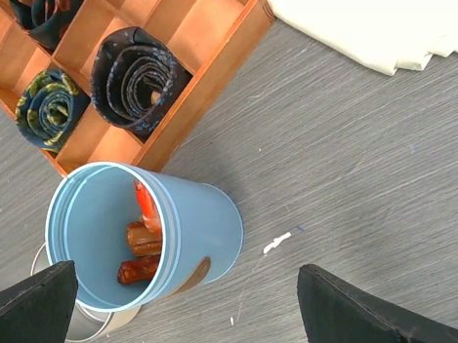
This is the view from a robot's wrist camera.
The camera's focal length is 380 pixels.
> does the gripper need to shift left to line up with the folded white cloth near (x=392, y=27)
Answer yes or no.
No.
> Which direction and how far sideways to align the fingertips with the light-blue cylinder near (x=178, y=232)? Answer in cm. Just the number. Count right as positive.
-0.6
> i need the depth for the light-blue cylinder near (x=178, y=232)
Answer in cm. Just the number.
25.6
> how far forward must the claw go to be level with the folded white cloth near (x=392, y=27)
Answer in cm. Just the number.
23.9
